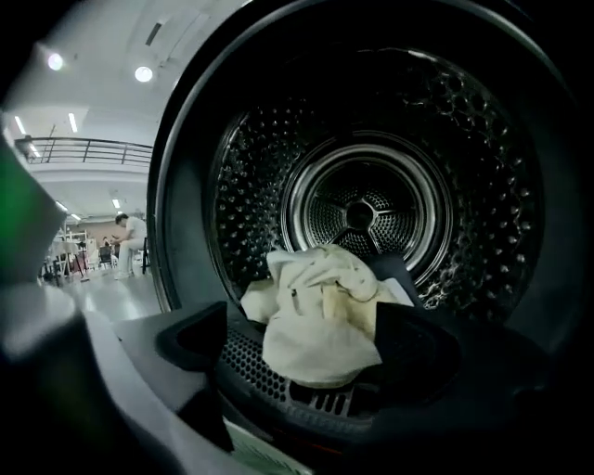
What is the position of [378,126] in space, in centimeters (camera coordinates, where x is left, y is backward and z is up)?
(-26.2, -34.1, 34.7)

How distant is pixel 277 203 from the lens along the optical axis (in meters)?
0.515

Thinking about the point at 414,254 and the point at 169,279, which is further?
the point at 414,254

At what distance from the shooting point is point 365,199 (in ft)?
1.429

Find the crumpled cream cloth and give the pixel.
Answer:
(316, 296)

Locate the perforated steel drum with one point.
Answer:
[483,186]

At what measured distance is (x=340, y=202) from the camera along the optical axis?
1.569 feet

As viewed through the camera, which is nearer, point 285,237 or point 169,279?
point 169,279

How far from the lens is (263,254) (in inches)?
16.58

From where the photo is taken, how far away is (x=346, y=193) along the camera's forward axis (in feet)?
1.523

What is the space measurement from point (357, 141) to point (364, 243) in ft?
1.142

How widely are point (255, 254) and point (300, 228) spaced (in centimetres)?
21.7

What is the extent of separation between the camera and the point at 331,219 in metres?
0.499

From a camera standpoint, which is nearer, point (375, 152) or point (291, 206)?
point (375, 152)

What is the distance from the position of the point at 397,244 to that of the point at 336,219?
0.738 feet

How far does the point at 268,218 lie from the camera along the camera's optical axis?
0.489 metres

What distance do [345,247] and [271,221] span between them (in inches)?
11.21

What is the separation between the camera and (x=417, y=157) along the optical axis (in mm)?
316

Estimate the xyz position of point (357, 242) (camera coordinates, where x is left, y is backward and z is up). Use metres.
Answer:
(-0.214, -0.460, -0.025)
